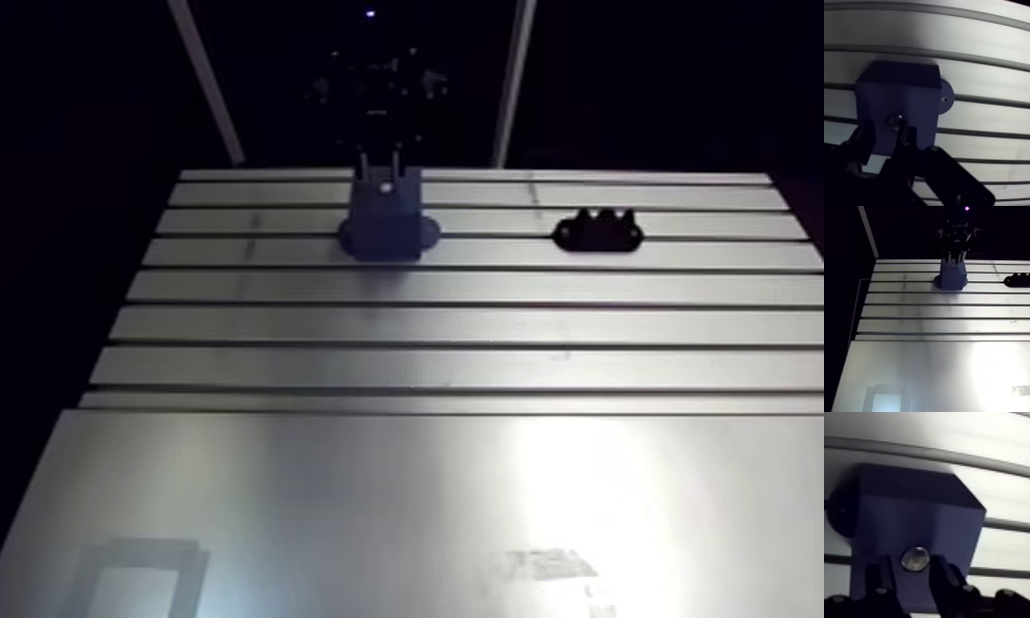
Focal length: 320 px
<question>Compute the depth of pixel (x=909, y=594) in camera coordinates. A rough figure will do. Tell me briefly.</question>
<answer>Close to 8 inches.</answer>
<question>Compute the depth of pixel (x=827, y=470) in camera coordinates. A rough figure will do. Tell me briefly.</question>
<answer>Close to 9 inches.</answer>
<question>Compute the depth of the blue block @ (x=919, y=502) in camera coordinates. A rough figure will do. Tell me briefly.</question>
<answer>Close to 7 inches.</answer>
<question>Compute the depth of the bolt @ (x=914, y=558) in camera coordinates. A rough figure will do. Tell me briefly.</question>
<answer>Close to 7 inches.</answer>
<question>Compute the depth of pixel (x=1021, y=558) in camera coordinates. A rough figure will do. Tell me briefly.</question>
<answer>Close to 12 inches.</answer>
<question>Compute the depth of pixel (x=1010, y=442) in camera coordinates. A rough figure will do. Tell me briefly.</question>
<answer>Close to 10 inches.</answer>
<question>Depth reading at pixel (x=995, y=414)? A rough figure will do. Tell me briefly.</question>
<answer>Maybe 9 inches.</answer>
